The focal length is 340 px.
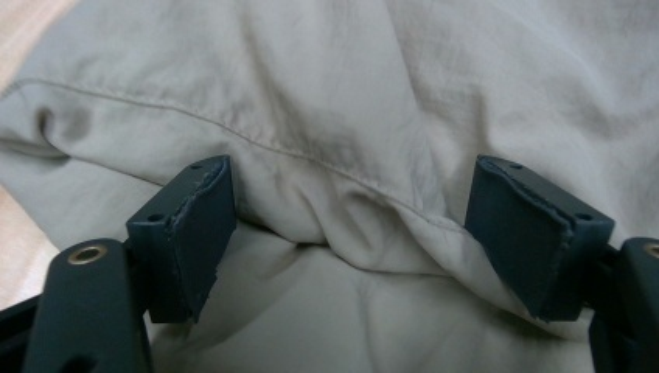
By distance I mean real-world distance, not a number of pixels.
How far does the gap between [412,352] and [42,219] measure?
0.393ft

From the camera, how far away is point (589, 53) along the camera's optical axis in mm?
121

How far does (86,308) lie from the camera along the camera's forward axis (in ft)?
0.179

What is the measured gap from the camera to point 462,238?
9.6cm

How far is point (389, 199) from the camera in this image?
0.323ft

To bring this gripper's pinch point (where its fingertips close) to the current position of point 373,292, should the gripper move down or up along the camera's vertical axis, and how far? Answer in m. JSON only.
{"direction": "down", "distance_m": 0.030}

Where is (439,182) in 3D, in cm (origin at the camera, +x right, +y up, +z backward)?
(3.4, 0.1, -10.4)

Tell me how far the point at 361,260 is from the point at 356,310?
0.047ft

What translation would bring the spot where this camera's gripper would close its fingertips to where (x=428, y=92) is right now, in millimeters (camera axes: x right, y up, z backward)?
(23, 33, -1)

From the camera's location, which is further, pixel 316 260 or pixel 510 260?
pixel 316 260

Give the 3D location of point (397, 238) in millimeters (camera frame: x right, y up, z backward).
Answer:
(20, -16, -102)

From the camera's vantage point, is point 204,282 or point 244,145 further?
point 244,145

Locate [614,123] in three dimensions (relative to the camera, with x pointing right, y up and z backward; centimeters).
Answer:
(9.4, 2.1, -11.0)

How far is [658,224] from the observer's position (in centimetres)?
10.8

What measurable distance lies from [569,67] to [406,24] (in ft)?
0.189

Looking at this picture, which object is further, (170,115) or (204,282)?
(170,115)

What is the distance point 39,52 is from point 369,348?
0.147 m

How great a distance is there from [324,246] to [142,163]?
6.2cm

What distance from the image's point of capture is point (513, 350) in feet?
0.314

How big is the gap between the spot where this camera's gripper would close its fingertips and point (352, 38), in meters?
0.051

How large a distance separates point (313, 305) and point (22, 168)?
10.6 cm

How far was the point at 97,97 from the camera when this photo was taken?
11.0 centimetres

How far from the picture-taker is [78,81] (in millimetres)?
111

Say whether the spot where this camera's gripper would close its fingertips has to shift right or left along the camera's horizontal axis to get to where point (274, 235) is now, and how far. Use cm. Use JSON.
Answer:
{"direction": "left", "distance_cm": 2.8}

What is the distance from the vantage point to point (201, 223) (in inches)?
3.14
